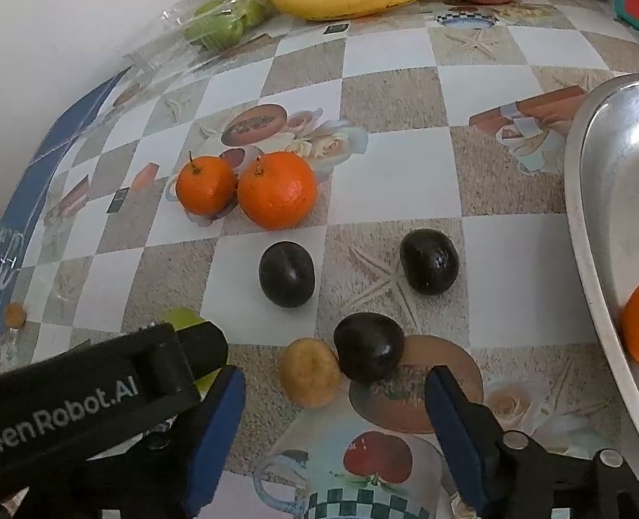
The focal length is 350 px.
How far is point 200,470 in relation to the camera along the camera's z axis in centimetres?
6.7

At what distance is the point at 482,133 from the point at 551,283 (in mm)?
92

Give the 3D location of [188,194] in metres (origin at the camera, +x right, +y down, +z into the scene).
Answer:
(-0.076, -0.038, 0.193)

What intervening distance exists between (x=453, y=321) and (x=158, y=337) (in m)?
0.11

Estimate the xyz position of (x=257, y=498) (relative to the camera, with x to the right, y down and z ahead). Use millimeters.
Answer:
(-28, 103, 125)

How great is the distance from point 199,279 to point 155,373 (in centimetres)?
12.9

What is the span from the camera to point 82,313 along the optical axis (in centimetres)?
22.3

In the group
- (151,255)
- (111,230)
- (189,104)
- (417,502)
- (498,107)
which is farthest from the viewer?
(189,104)

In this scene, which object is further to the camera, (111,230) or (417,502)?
(111,230)

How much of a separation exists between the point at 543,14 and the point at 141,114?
0.41m

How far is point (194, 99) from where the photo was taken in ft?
0.96

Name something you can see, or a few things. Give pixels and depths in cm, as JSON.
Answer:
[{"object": "dark plum", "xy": [368, 346], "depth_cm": 12.5}, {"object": "metal bowl", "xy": [620, 209], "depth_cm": 12.3}, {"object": "small yellow-brown fruit", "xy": [311, 370], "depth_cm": 12.5}]

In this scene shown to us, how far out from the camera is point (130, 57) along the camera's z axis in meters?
0.34

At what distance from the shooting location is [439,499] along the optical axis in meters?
0.10

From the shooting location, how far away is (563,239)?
13.2 cm

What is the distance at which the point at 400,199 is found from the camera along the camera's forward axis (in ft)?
0.56

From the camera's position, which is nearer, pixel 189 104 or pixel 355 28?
pixel 355 28

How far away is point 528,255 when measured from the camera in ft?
0.44
